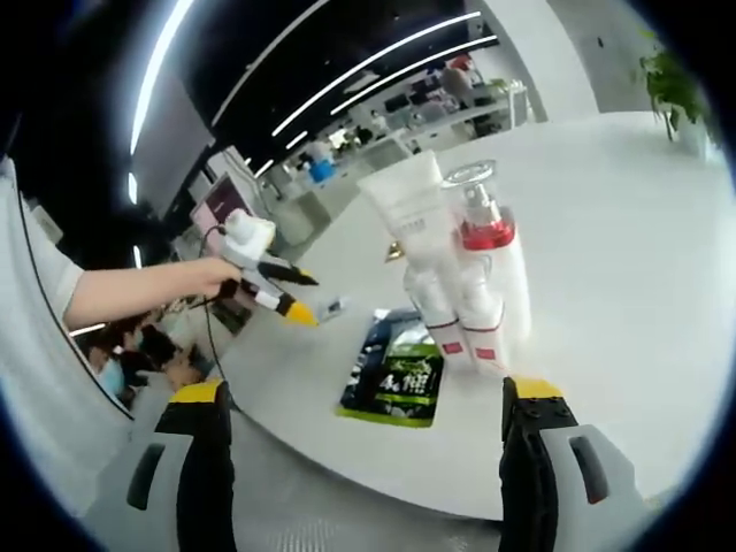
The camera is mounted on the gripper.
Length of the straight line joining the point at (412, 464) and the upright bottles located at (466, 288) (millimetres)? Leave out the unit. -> 157
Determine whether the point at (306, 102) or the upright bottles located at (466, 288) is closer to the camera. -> upright bottles located at (466, 288)
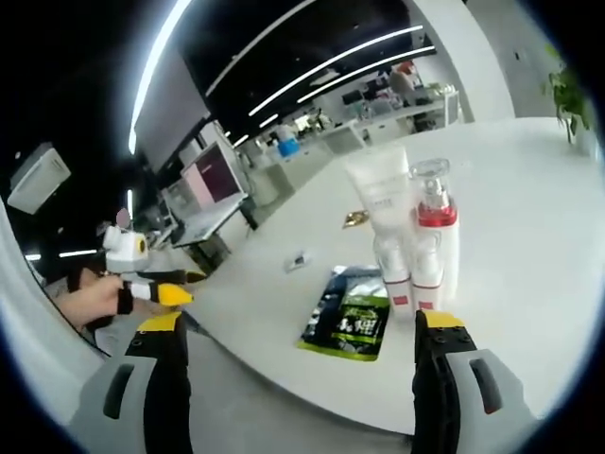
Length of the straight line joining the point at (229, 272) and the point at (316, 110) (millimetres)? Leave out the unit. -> 4587
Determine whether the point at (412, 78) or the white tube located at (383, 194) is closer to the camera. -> white tube located at (383, 194)
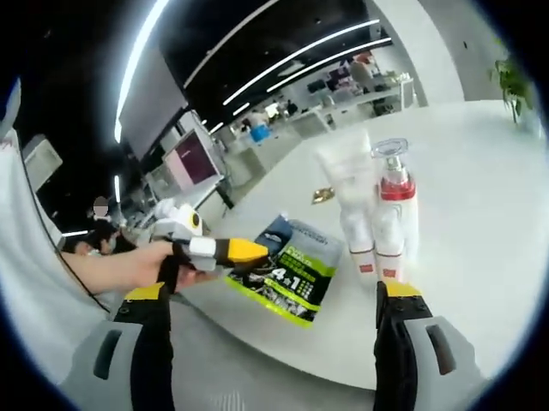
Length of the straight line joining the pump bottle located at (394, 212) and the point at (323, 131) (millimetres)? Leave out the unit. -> 2046
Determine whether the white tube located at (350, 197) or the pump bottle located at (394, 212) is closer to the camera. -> pump bottle
